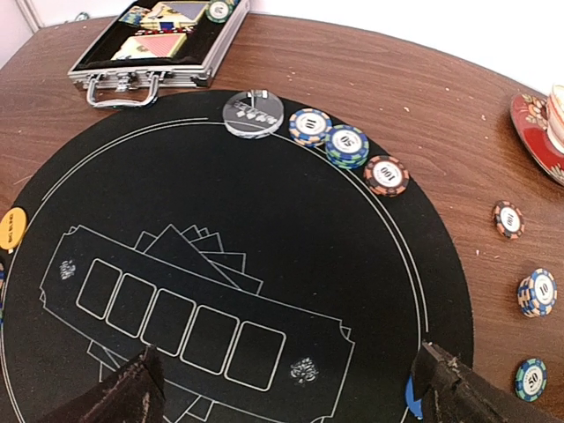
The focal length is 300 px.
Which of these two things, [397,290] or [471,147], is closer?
[397,290]

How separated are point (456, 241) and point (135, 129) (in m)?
0.34

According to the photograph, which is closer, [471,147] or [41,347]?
[41,347]

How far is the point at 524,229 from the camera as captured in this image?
243 mm

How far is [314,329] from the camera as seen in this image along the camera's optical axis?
205mm

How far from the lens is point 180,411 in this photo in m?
0.17

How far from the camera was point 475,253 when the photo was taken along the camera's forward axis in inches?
9.16

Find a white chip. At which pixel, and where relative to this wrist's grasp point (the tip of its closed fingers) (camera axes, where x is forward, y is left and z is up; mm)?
(309,126), offset (180, -20, 132)

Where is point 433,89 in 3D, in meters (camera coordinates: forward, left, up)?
(0.326, -0.185, 0.151)

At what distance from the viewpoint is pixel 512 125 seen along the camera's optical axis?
30.8 cm

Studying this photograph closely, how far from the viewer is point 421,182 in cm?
26.3

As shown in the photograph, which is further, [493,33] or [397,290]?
[493,33]

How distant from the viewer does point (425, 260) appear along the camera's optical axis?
8.97 inches

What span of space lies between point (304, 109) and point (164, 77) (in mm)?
161

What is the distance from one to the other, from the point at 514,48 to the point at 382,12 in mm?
224

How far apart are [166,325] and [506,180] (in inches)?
14.25

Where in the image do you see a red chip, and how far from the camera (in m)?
(385, 174), 0.251 m

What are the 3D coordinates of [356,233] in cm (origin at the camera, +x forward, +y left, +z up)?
(23.8, -5.7, -2.0)

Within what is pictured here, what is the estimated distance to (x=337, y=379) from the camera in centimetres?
18.8

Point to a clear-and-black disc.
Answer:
(253, 113)
